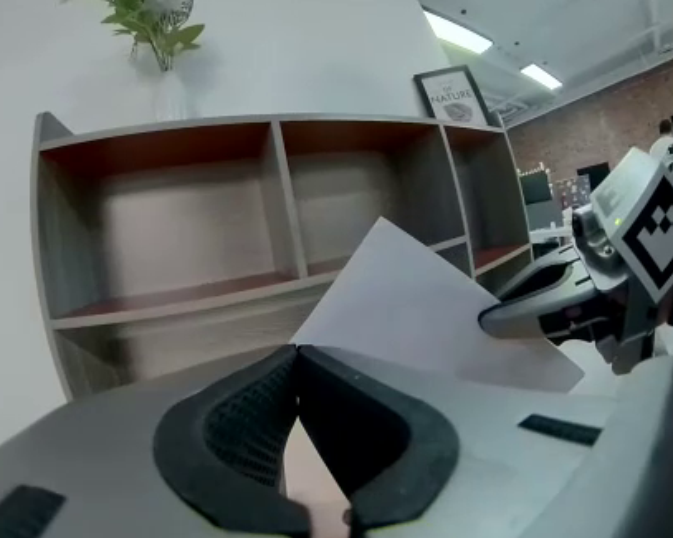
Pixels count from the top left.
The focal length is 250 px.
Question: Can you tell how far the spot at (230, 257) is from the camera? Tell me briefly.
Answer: 39.6 cm or so.

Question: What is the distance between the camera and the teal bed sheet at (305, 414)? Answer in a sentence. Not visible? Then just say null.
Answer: null

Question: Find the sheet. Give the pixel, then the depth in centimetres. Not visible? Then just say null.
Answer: (419, 303), 22.4 cm

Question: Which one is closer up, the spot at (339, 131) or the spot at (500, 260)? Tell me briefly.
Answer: The spot at (339, 131).

